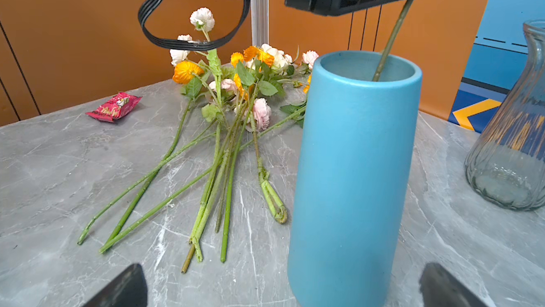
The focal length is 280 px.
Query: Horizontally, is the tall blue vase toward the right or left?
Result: right
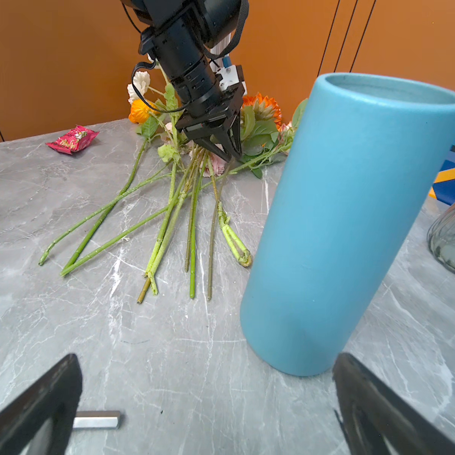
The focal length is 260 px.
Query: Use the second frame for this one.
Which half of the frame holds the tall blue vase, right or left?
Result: right
